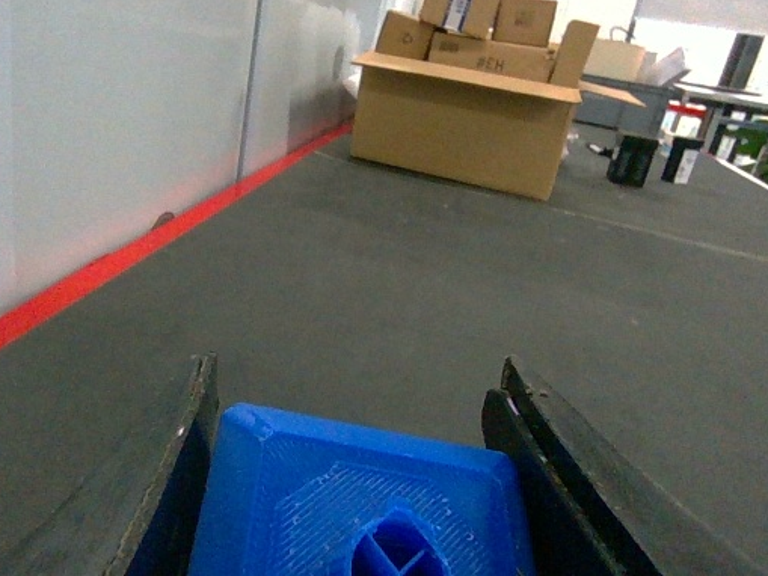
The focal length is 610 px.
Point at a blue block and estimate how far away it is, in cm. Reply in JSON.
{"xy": [310, 496], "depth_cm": 6.9}
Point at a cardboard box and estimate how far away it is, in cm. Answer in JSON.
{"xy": [524, 21], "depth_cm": 130.4}
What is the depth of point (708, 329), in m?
0.821
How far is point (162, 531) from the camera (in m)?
0.067
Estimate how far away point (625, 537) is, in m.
0.062
